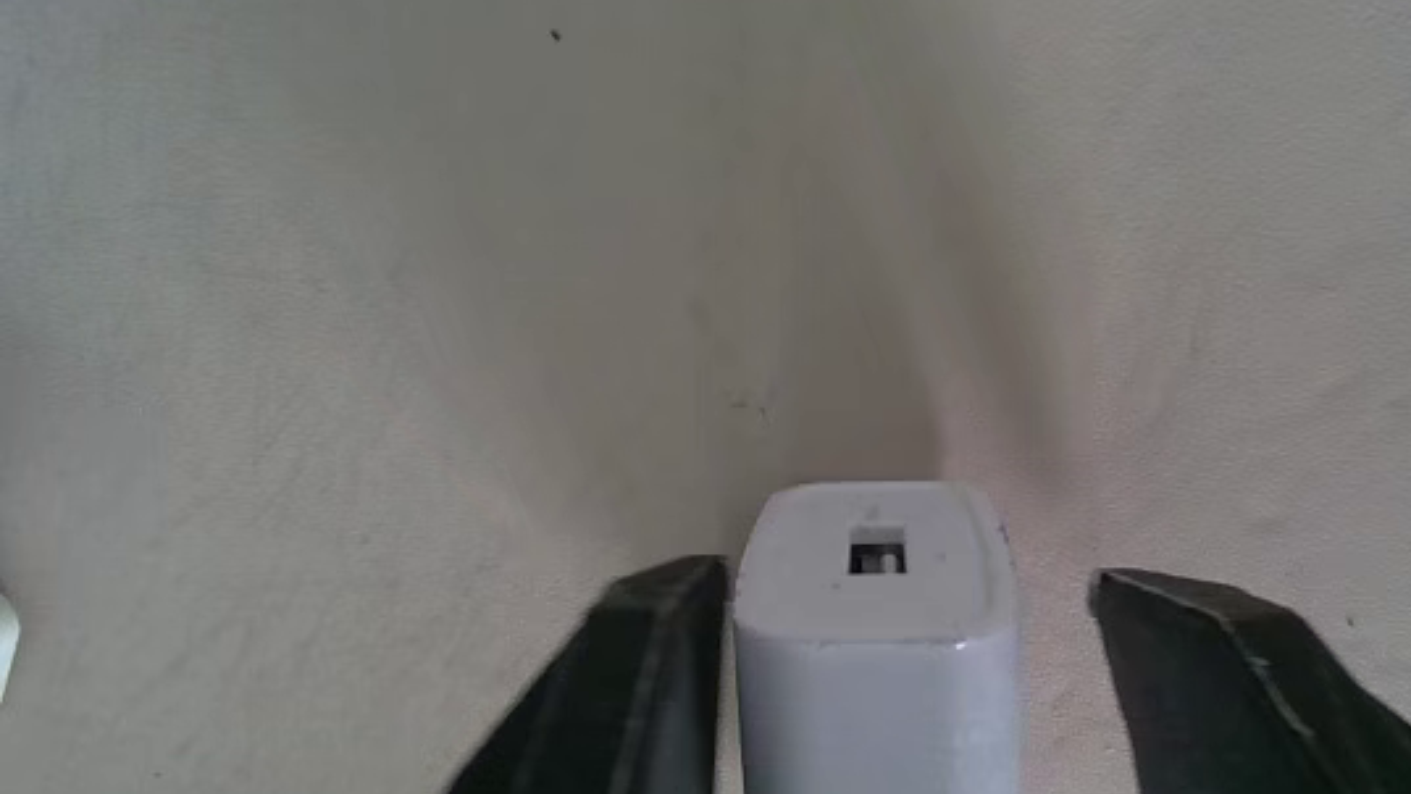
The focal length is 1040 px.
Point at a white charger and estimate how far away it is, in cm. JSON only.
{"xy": [878, 755], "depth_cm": 8.4}
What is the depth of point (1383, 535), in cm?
11.3
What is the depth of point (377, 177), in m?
0.10
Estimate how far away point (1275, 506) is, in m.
0.11
